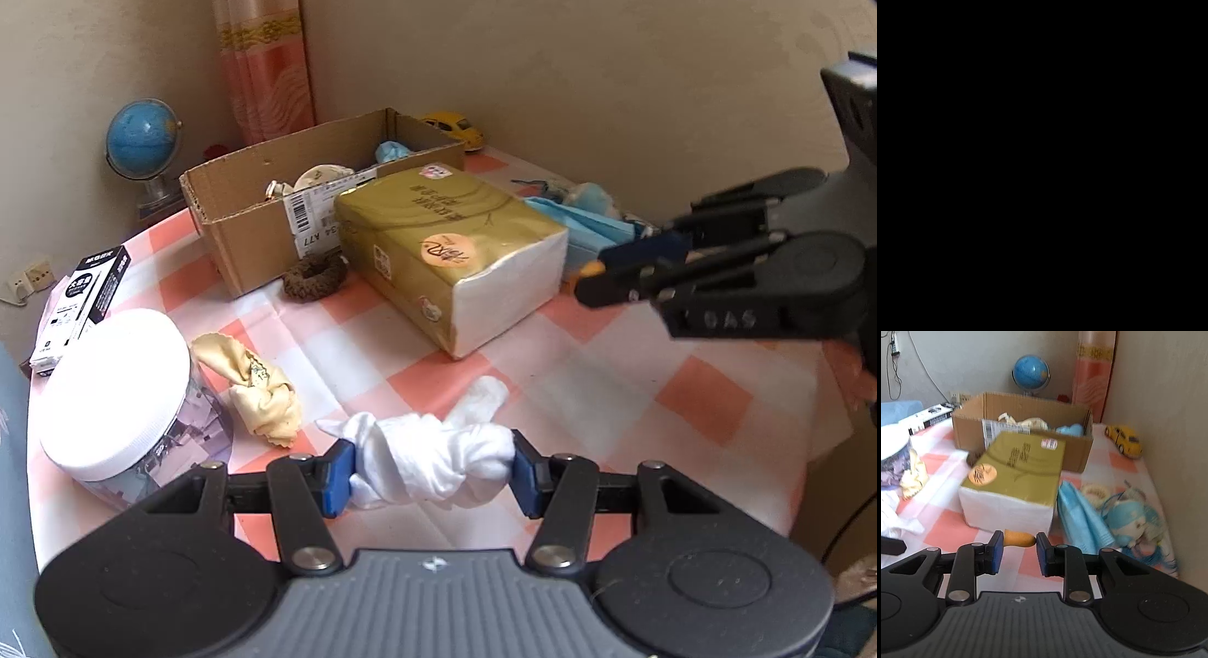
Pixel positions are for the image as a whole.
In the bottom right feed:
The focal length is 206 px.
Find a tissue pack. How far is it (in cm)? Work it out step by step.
Pixel: (1016, 476)
Edge pixels: (968, 474), (1057, 491)
Span in pixels = √((1057 - 968)² + (491 - 474)²) = 91 px
Actual span ≈ 9.3 cm
Distance = focal length × actual span / span in pixels = 206 × 9.3 / 91 = 21.1 cm
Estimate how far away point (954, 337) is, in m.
1.036
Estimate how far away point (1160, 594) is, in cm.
4.8
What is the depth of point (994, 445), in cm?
25.3
